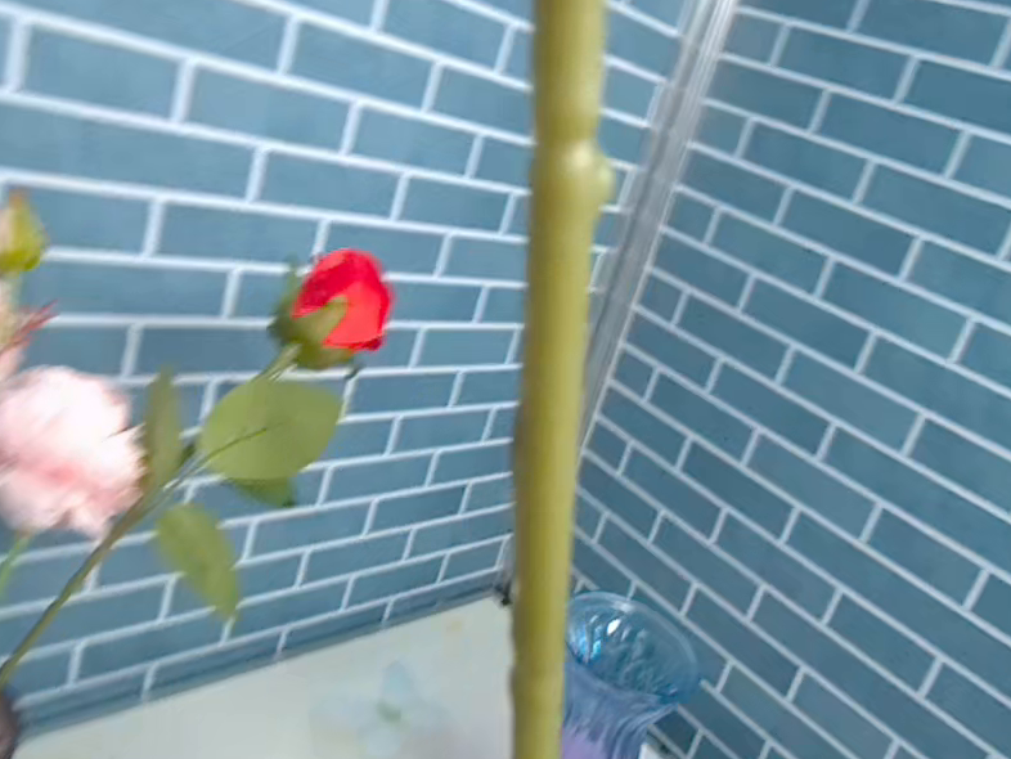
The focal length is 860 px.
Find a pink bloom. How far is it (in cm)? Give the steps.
Location: (44, 434)
Edge pixels: (28, 371), (65, 527)
Size in the image = sqrt((65 - 28)**2 + (527 - 371)**2) = 160 px
True size ~ 6.3 cm
Distance from the camera = focal length * true size / size in the image = 860 * 6.3 / 160 = 33.9 cm
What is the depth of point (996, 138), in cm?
66.6
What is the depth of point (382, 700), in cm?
77.0
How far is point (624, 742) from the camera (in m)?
0.539
